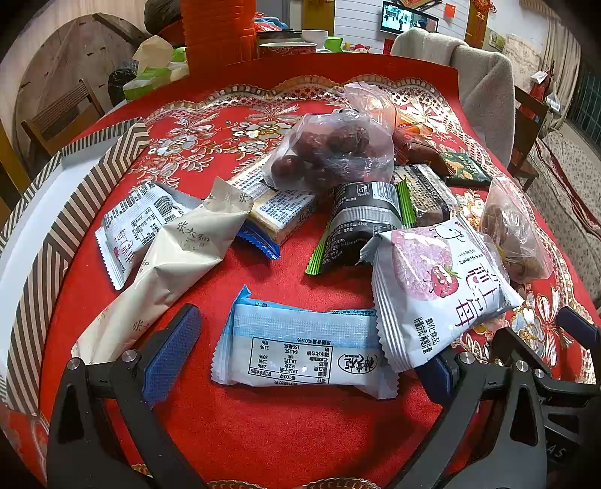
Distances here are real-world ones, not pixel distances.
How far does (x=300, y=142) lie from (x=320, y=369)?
11.5 cm

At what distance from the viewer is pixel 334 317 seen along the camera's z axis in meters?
0.091

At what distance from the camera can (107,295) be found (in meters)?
0.114

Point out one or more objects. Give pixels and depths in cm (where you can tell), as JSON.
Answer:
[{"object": "cream packet", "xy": [169, 263], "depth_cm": 10.7}, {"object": "striped-rim white tray", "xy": [33, 233]}, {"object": "white-and-pink strawberry packet", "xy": [439, 290], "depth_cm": 7.5}, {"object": "white-and-blue packet", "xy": [304, 354], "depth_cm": 8.5}]

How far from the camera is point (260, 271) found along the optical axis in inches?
5.10

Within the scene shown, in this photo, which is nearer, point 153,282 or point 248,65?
point 153,282

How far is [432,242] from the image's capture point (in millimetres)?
89

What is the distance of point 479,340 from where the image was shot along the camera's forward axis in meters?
0.102

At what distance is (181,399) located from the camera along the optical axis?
8.6 cm

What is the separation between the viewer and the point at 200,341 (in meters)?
0.105

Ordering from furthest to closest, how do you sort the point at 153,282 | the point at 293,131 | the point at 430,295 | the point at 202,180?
the point at 202,180, the point at 293,131, the point at 153,282, the point at 430,295

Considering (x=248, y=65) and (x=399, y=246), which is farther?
(x=248, y=65)

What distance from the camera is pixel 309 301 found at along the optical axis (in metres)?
0.120

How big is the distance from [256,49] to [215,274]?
36.3 centimetres

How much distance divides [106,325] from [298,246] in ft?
0.394

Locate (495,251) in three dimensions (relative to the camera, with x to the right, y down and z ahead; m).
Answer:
(0.123, 0.003, 0.106)

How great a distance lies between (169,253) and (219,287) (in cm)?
3.4

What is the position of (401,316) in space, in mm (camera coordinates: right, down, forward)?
(37, 25, 75)
